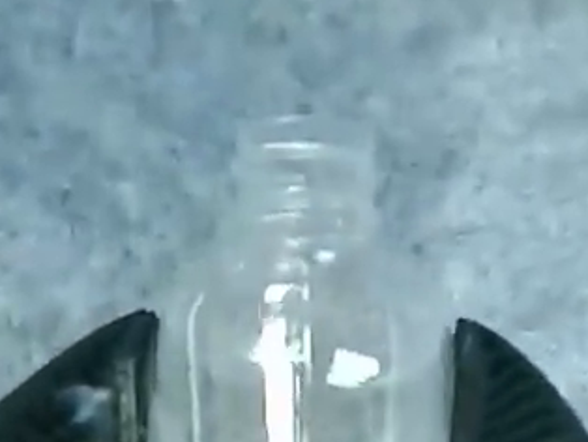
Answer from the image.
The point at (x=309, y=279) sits 0.122 m from the camera.
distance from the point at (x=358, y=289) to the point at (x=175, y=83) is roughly 0.040 m
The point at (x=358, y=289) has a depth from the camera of 0.123 m.
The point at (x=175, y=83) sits 0.116 m from the camera.
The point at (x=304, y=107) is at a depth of 0.118 m.
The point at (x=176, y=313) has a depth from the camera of 0.125 m.
